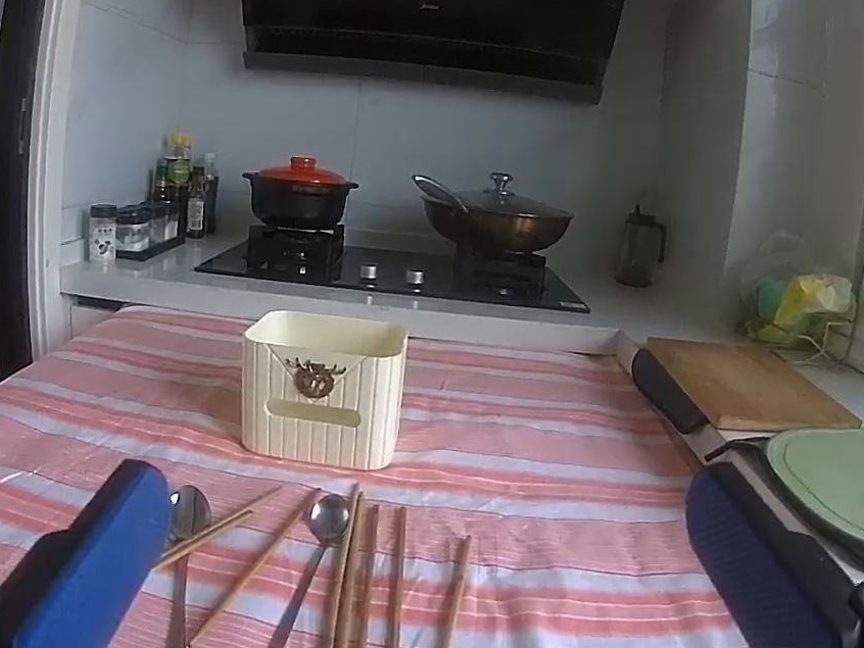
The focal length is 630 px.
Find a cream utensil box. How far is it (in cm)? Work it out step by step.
Pixel: (320, 380)
Endpoints: (242, 380), (401, 399)
Span in pixels = √((401 − 242)² + (399 − 380)²) = 160 px
Physical span ≈ 16.2 cm
Distance from the camera = focal length × physical span / span in pixels = 630 × 16.2 / 160 = 63.8 cm
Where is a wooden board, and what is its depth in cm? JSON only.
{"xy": [745, 389], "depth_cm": 73.3}
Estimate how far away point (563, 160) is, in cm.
157.7
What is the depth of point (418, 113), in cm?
156.2
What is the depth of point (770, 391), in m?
0.73
